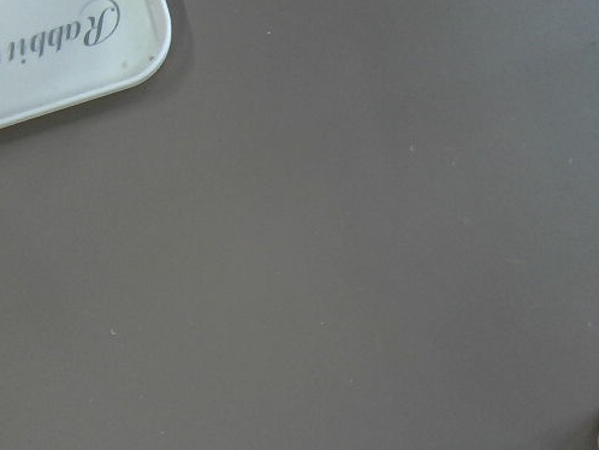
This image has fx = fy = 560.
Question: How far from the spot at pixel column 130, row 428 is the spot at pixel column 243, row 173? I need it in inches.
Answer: 6.6

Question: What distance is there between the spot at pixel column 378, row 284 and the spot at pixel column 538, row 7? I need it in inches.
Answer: 7.7

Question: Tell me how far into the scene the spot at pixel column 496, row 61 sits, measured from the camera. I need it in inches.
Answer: 13.7

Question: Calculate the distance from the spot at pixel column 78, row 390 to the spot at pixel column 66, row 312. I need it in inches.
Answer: 1.9

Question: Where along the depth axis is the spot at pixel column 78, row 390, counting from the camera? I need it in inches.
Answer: 12.8

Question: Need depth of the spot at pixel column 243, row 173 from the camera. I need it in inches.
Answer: 13.4

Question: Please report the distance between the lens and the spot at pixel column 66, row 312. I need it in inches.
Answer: 13.0

